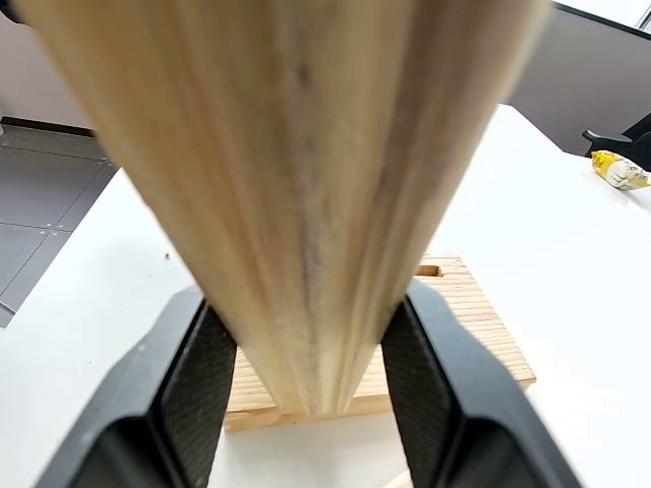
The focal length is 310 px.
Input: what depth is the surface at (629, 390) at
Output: Approximately 26.8 cm.
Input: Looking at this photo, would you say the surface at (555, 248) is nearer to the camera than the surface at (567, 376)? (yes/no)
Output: no
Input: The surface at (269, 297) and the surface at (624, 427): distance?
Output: Straight line: 33.6 cm.
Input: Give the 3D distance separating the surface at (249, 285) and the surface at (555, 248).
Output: Best guess: 46.2 cm.
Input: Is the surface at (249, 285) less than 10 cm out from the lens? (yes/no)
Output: yes
